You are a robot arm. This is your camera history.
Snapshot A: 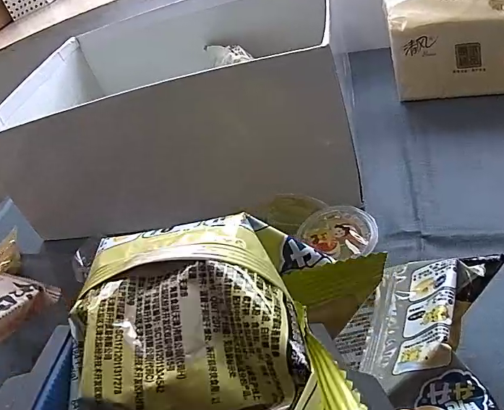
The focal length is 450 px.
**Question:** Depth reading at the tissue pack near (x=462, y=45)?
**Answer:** Estimated at 32.5 centimetres.

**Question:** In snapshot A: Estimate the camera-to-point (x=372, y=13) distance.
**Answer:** Close to 45.2 centimetres.

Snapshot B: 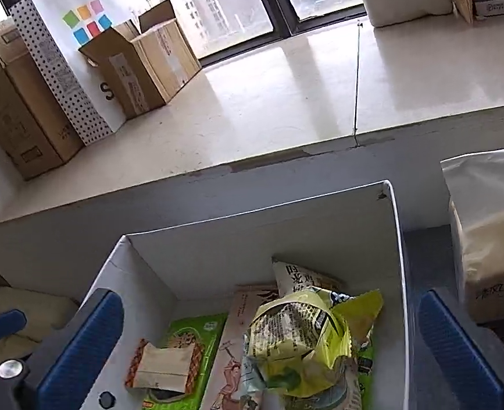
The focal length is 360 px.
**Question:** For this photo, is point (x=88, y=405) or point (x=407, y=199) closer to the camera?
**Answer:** The closer one is point (x=88, y=405).

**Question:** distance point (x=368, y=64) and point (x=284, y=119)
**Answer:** My estimate is 15.4 centimetres.

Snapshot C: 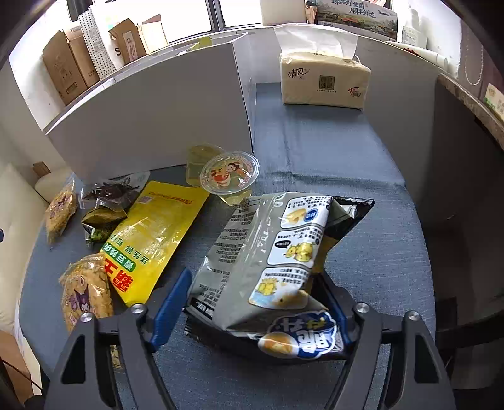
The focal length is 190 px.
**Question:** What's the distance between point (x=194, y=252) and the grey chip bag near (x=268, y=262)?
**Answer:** I'd say 8.5 centimetres.

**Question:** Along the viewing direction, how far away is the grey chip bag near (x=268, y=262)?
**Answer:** Roughly 7.9 centimetres.

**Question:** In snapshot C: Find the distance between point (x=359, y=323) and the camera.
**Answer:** Roughly 6.3 centimetres from the viewpoint.

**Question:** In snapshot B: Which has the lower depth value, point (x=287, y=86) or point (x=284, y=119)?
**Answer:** point (x=284, y=119)

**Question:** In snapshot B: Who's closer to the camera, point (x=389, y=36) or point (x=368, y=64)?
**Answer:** Point (x=368, y=64), I think.

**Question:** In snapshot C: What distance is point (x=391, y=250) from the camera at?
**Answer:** It's about 12.2 centimetres away.

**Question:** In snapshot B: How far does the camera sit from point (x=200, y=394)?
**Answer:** Maybe 30.1 centimetres.

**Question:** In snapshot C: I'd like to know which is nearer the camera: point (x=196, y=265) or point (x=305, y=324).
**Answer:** Point (x=305, y=324) is closer to the camera.

